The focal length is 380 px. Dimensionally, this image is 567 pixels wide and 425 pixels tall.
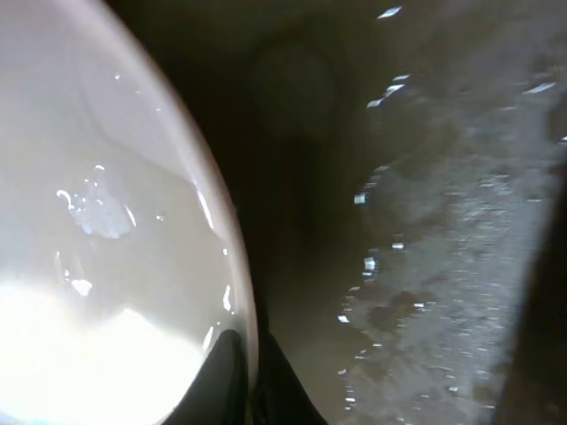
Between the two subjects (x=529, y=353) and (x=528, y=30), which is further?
(x=529, y=353)

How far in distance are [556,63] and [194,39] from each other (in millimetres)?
64

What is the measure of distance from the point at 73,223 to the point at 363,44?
7.8cm

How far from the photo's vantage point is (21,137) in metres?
0.086

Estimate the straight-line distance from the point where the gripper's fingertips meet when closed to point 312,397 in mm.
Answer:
26

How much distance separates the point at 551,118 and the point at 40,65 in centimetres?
10.1

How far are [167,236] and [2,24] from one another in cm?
5.9

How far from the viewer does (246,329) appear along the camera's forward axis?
0.287 feet

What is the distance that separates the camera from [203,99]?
0.258 feet

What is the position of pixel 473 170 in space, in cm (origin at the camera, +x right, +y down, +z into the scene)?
(3.6, -0.8, 7.6)

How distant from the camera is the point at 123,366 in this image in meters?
0.104

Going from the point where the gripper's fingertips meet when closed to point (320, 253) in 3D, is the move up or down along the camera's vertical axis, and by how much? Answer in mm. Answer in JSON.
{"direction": "up", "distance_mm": 25}

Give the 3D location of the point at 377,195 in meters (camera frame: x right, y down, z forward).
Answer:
(0.019, -0.004, 0.081)

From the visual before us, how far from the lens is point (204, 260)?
0.088 metres

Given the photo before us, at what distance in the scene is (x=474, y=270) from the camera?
0.083 meters

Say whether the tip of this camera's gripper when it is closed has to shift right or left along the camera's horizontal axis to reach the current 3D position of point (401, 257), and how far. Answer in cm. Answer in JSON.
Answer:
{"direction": "right", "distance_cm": 3.4}

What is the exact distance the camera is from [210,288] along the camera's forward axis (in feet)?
0.296

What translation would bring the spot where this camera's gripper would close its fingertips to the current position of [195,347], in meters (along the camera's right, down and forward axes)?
(-0.013, 0.000, 0.002)

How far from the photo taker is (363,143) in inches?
3.06

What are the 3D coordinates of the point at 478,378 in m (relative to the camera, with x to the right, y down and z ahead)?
(0.045, 0.038, 0.093)

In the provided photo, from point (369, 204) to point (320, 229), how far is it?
12 millimetres

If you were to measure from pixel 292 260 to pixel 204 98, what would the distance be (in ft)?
0.135

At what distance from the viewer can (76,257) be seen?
9.6 centimetres
